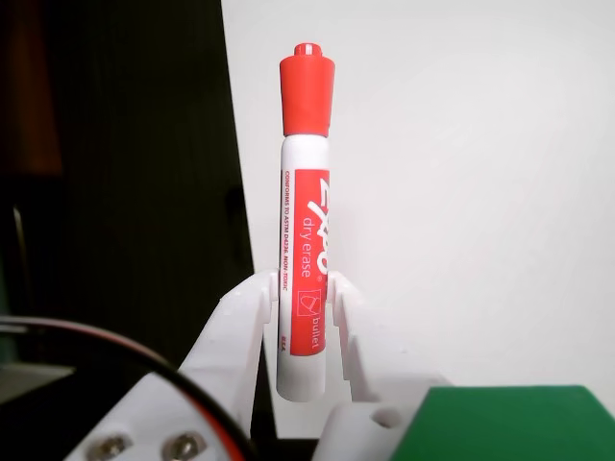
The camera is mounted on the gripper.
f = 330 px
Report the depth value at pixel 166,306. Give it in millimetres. 985 mm.
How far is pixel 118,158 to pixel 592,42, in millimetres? 1097 mm.
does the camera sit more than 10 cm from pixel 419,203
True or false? True.
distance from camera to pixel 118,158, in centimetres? 100.4 cm.
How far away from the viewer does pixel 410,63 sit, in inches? 9.0 in.
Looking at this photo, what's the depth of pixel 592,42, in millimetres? 192 mm.
